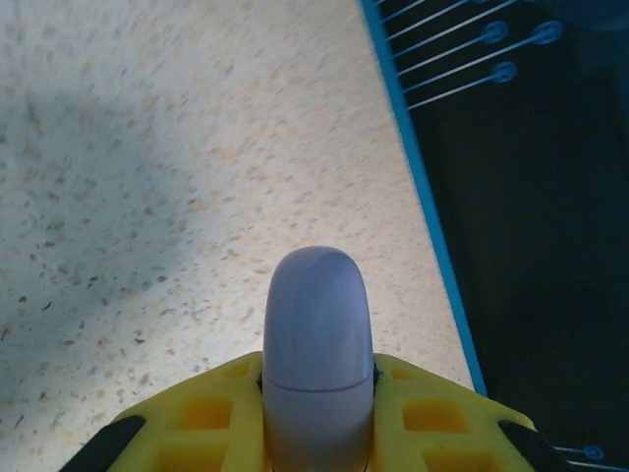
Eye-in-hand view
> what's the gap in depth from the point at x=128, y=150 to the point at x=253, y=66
6.4 centimetres.
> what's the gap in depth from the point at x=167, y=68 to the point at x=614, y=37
15.5 centimetres.
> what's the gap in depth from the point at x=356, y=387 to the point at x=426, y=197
33.9 centimetres.
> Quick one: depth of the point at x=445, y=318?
36.8 centimetres.
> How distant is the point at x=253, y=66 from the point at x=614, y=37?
30.6 centimetres.
